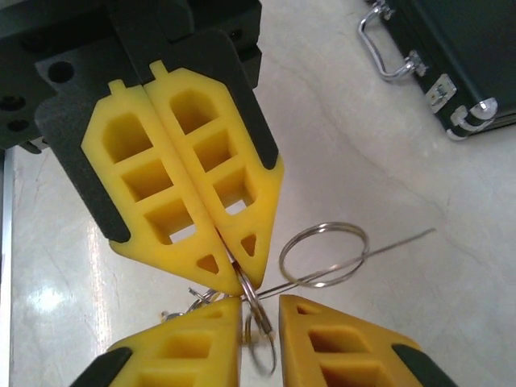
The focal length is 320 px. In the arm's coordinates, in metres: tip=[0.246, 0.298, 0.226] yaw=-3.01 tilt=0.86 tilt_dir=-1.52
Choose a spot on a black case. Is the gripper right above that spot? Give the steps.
Black case: at (451, 48)
Where the gripper would land: (237, 322)
Gap right in the picture ≈ 0.224 m
Gap up in the picture ≈ 0.271 m
Picture right, in the arm's axes = (cos(yaw), sin(yaw)) = (cos(-3.01), sin(-3.01)) = (-0.991, -0.131)
Picture up, in the arm's axes = (-sin(yaw), cos(yaw)) = (0.131, -0.991)
Move = gap right × picture right + gap up × picture up = 0.224 × (-0.991, -0.131) + 0.271 × (0.131, -0.991) = (-0.186, -0.298) m
Goal = tip + move = (0.246, 0.298) + (-0.186, -0.298) = (0.060, 0.000) m
Length of the move = √((-0.186)² + (-0.298)²) = 0.351 m
Lined up (within 0.02 m)? 0.351 ≥ 0.02, so no
